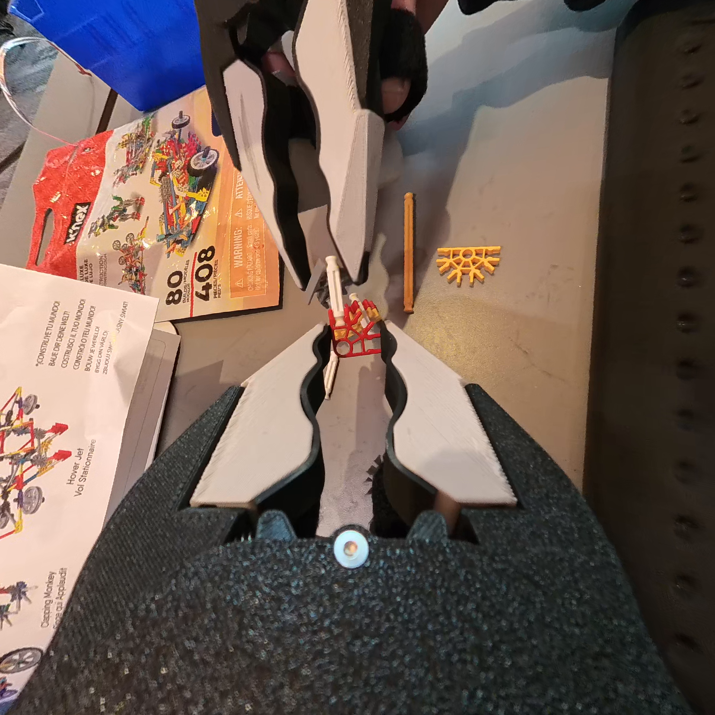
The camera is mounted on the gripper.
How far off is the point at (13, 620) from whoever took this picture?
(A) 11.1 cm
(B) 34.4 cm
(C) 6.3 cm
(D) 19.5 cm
A
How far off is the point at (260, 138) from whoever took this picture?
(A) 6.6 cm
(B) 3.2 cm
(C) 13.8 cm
C
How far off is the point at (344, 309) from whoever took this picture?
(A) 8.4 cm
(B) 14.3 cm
B
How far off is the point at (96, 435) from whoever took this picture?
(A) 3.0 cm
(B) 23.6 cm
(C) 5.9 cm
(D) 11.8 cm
D
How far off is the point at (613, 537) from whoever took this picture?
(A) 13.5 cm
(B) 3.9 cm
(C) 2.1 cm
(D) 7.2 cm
A
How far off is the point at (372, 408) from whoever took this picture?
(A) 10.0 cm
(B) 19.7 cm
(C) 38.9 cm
B
